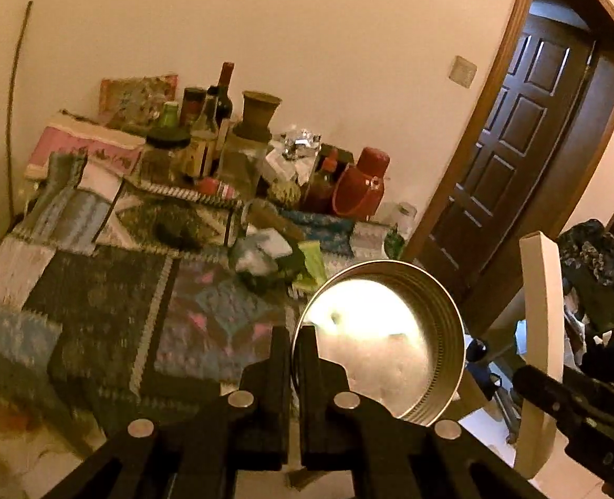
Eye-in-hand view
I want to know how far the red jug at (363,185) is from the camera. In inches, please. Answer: 25.3 in.
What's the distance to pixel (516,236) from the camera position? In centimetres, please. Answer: 149.7 cm.
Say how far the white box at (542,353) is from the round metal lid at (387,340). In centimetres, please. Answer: 10.1 cm.
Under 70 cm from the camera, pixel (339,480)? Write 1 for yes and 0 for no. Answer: 0
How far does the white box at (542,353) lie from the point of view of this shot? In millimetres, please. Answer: 145 mm.
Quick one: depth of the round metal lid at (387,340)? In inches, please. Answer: 5.9 in.
